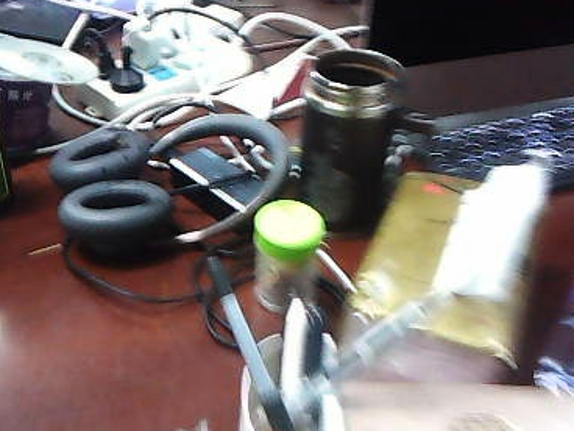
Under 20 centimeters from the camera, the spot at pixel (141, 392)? no
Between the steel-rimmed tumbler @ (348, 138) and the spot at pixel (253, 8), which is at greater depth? The spot at pixel (253, 8) sits farther back.
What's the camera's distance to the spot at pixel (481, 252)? 47.0 centimeters or so.
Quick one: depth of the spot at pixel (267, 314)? I'd estimate 57.4 centimeters.
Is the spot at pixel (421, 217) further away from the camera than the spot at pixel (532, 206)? yes
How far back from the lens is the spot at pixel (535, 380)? The camera is 54.1 centimeters from the spot at pixel (535, 380).
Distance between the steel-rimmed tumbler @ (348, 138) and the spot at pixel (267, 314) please 15.9 centimeters or so.
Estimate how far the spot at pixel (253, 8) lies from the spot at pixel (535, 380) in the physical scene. Roughly 73.1 centimeters in a straight line.
